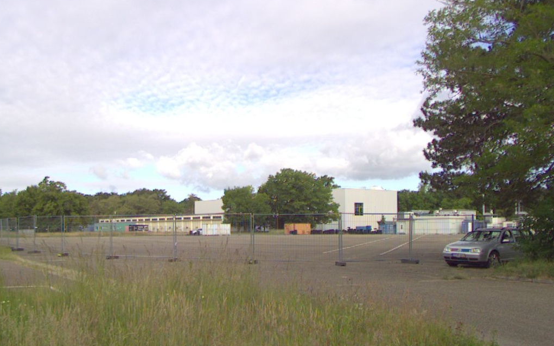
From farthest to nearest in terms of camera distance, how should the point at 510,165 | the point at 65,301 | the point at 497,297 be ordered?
the point at 510,165 > the point at 497,297 > the point at 65,301

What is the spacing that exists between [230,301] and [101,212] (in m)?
19.7

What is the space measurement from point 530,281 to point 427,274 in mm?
3014

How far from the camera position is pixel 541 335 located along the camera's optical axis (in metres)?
8.23

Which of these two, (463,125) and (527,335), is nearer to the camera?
(527,335)

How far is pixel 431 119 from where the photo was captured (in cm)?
2234

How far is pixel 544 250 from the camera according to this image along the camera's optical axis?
19438 mm

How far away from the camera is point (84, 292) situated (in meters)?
5.49

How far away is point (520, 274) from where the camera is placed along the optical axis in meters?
16.8

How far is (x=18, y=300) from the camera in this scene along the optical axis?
6692mm

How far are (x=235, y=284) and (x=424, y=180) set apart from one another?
19750mm

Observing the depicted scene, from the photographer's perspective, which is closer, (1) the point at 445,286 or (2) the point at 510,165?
(1) the point at 445,286

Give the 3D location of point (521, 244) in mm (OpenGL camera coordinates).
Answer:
(7824, -2321, -19004)

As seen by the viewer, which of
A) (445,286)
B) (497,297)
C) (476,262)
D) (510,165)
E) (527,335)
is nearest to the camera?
(527,335)

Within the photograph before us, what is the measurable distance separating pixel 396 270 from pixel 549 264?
417 centimetres

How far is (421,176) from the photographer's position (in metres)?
26.3

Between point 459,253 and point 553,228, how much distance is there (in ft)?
10.6

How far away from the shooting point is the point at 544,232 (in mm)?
20277

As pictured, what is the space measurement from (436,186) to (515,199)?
711cm

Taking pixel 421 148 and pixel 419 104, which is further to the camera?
pixel 421 148

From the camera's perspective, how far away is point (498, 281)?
600 inches

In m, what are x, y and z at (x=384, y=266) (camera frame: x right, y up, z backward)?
(3.67, -3.21, -19.55)

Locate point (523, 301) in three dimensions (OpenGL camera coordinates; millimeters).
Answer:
(4664, -2426, -11130)
